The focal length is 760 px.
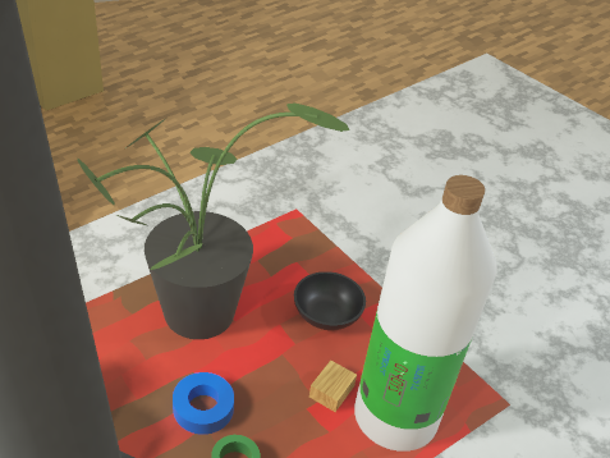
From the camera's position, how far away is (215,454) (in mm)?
735

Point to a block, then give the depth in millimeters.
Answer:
(333, 385), 808 millimeters

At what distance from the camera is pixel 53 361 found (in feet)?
1.253

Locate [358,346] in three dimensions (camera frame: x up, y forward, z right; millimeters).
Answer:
(-134, 877, 61)

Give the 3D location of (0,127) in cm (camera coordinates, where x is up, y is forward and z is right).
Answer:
(4.0, 29.2, -12.0)

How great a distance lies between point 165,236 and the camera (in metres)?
0.827

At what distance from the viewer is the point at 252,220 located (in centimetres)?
101.8

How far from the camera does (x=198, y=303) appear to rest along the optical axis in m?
0.801

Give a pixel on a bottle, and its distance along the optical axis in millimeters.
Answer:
(426, 319), 648 millimeters

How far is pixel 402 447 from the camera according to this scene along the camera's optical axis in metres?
0.777

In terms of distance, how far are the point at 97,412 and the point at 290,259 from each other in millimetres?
544

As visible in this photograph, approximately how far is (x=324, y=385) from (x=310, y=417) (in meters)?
0.036

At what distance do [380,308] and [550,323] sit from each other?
328mm

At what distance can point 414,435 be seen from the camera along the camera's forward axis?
0.765 m

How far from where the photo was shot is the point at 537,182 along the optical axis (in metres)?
1.134
